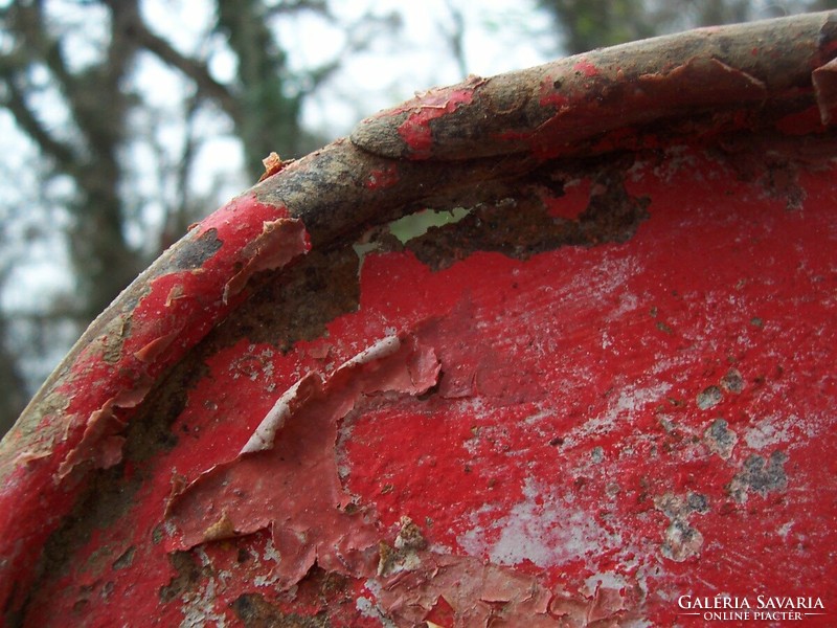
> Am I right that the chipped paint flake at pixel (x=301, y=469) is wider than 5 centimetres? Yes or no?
No.
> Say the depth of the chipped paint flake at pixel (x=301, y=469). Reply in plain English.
The distance between the lens and the chipped paint flake at pixel (x=301, y=469) is 12.5 centimetres.
